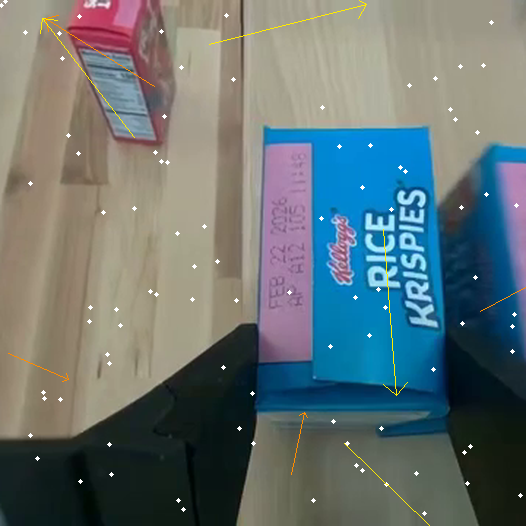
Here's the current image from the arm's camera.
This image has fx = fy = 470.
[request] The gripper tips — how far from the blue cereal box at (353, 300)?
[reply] 14 mm
